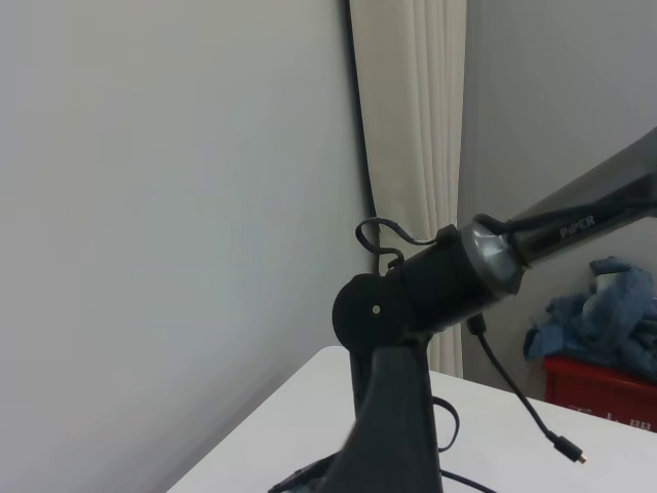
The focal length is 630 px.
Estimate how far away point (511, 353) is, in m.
1.80
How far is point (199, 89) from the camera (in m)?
0.90
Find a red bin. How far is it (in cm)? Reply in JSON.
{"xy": [607, 390], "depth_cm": 155.6}
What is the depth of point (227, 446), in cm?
100.4
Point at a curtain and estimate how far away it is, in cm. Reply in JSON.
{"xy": [410, 124], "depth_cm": 126.7}
